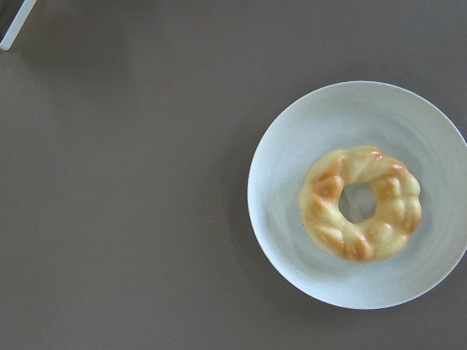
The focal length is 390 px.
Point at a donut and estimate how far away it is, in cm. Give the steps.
Pixel: (375, 239)
Edge pixels: (307, 174), (412, 234)
Span in pixels = √((412 − 307)² + (234 − 174)²) = 121 px
Physical span ≈ 10.4 cm
Depth = focal length × physical span / span in pixels = 390 × 10.4 / 121 = 33.5 cm
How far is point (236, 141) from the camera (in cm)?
38.1
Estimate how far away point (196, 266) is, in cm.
37.5
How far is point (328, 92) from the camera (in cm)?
35.7
